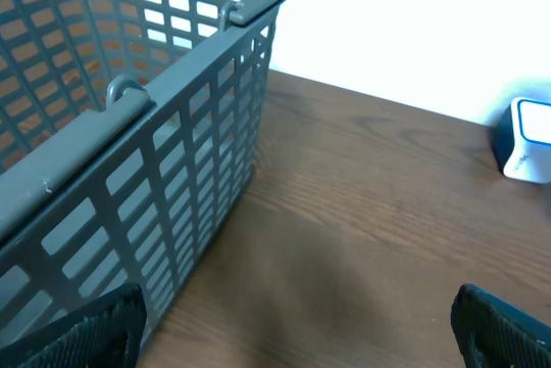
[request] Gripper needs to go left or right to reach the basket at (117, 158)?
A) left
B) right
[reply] A
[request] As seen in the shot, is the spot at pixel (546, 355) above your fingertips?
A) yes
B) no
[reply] B
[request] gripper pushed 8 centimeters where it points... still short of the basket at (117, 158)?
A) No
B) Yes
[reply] A
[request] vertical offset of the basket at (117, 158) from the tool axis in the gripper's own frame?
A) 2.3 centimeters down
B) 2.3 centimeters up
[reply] B
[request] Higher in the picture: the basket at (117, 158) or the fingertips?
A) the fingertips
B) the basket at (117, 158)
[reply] B
